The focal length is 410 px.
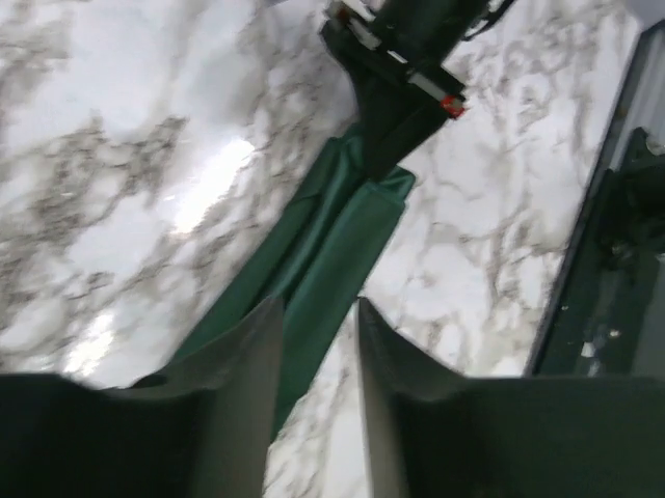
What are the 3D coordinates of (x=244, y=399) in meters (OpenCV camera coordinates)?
(-0.017, 0.028, 0.078)

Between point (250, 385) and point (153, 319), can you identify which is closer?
point (250, 385)

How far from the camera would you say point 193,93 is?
299 millimetres

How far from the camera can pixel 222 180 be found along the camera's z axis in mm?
299

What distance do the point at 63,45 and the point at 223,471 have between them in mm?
312

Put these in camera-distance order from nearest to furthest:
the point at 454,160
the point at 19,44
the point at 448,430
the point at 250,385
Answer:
the point at 448,430 < the point at 250,385 < the point at 19,44 < the point at 454,160

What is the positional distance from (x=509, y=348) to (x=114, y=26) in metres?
0.423

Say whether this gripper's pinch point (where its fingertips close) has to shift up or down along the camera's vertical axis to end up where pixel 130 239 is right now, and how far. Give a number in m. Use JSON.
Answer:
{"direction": "up", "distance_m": 0.029}

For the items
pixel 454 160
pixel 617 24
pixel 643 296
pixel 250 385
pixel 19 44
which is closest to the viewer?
pixel 250 385

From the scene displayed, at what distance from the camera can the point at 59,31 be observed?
10.55 inches

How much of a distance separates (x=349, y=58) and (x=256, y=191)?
115mm

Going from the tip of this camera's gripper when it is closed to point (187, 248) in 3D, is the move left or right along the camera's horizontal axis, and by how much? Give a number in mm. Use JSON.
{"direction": "left", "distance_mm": 96}

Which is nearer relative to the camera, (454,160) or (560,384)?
(560,384)

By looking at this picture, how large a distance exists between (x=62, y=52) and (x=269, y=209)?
17.0 cm

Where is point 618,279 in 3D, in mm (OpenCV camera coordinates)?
(332, 30, 472)

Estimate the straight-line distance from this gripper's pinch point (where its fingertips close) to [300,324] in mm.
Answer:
147

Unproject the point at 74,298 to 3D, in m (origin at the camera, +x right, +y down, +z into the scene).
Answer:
(-0.162, 0.027, 0.250)

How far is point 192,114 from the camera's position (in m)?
0.296

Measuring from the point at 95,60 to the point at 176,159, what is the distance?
0.274ft

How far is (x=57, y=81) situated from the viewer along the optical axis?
0.863 ft

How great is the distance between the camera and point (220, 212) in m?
0.295

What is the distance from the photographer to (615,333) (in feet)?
1.495

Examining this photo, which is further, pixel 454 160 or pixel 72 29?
pixel 454 160

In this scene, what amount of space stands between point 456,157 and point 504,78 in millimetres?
129

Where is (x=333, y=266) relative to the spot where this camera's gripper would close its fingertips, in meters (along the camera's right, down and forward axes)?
(0.005, -0.010, 0.157)

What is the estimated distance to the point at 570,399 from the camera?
0.107ft

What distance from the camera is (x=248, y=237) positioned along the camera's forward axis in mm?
301
